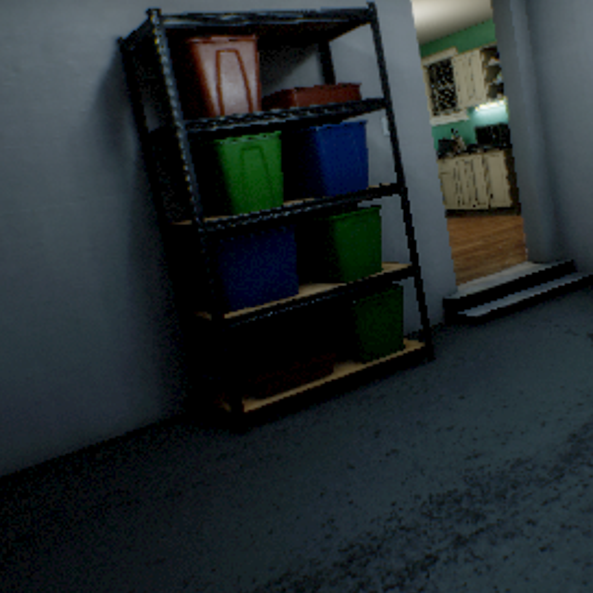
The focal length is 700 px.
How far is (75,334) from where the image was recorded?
3742 millimetres

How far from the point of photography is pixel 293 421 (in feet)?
11.5

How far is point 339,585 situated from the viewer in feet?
6.87

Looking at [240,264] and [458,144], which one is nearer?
[240,264]

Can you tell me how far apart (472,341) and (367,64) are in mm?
1862

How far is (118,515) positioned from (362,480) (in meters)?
0.97

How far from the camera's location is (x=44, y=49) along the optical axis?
356 cm

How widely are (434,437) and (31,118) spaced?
244 centimetres

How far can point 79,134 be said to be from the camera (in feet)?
12.0

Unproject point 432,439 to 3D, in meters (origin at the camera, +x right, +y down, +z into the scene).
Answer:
(0.59, 0.59, 2.92)

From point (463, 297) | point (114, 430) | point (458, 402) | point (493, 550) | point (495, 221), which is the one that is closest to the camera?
point (493, 550)

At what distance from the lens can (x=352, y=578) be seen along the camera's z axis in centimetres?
211

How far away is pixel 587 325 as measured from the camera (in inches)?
155

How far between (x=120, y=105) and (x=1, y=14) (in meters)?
0.65

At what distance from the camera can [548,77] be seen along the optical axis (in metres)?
4.83

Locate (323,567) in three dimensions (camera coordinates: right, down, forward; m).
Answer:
(0.10, 0.82, 2.20)

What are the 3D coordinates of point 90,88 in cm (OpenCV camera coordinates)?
(-101, -106, 366)

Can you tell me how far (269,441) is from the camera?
10.9 ft

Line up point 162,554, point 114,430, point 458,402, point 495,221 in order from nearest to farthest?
point 162,554, point 458,402, point 114,430, point 495,221

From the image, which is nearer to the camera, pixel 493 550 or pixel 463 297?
pixel 493 550

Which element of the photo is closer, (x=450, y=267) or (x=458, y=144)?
(x=450, y=267)

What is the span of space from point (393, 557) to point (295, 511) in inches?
20.8

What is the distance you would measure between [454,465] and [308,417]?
3.33 ft
